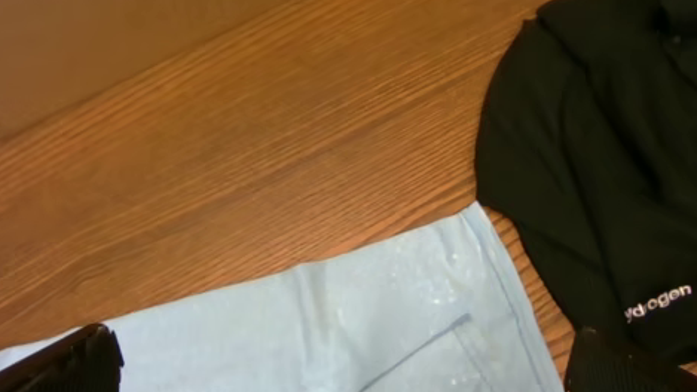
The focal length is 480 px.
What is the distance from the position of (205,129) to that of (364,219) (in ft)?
0.545

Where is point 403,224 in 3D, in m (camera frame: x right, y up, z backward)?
(0.042, -0.022, -0.373)

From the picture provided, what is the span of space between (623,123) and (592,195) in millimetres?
65

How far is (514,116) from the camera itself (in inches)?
15.36

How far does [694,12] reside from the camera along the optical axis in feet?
1.214

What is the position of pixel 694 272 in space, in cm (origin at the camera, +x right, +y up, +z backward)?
(22.2, -4.9, -31.1)

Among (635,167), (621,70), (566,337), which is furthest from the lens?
(621,70)

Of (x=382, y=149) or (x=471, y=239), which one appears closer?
(x=471, y=239)

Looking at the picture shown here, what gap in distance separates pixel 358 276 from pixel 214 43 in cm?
27.2

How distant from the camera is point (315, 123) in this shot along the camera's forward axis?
1.366 feet

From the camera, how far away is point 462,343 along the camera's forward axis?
334mm

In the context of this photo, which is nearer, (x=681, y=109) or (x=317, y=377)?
(x=317, y=377)

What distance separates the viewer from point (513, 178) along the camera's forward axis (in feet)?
1.209

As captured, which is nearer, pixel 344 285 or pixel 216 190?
pixel 344 285

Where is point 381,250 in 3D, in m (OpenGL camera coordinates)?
(0.024, -0.040, -0.366)

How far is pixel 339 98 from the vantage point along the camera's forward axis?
0.425 metres

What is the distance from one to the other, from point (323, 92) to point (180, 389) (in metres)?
0.262

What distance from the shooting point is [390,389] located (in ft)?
1.074

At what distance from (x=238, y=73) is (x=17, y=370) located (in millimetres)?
404

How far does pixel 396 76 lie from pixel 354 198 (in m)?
0.123

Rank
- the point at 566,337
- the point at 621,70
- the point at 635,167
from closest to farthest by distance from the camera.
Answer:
the point at 566,337 → the point at 635,167 → the point at 621,70

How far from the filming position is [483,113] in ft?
1.304

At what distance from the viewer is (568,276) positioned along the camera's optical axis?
34.0 cm
